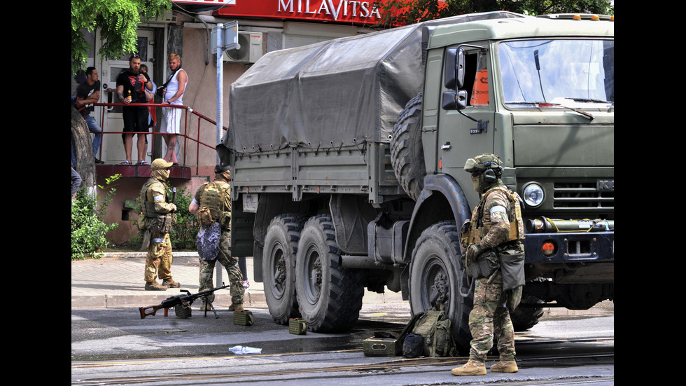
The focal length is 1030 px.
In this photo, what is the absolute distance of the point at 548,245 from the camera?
8.53 m

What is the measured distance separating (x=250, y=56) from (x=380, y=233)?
40.9 ft

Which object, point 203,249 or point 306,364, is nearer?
point 306,364

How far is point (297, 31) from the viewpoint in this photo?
22.9 metres

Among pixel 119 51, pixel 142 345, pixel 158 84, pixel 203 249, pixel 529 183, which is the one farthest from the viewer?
pixel 158 84

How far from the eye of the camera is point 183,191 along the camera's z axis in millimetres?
20531

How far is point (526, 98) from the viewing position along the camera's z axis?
29.4 ft

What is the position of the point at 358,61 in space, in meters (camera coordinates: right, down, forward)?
(0.16, -1.40, 11.03)

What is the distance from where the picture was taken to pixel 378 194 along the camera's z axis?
410 inches

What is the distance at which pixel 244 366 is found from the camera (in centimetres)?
878

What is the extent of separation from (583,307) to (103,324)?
18.8ft

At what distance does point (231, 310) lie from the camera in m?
13.8

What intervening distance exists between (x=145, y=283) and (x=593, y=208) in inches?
336

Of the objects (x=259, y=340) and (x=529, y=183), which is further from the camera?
(x=259, y=340)

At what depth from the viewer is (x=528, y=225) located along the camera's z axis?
8680 millimetres

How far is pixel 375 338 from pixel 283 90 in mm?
4146

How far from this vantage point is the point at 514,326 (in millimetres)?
11734

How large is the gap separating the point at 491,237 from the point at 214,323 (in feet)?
17.5

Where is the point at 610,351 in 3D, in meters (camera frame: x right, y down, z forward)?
(2.54, 1.50, 9.80)

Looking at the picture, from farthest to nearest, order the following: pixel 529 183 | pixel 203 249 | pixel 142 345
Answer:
pixel 203 249 > pixel 142 345 > pixel 529 183

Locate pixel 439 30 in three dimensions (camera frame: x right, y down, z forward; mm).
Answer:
(936, -1568, 9953)

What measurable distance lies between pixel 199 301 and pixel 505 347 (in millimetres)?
7314

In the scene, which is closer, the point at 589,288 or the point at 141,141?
the point at 589,288
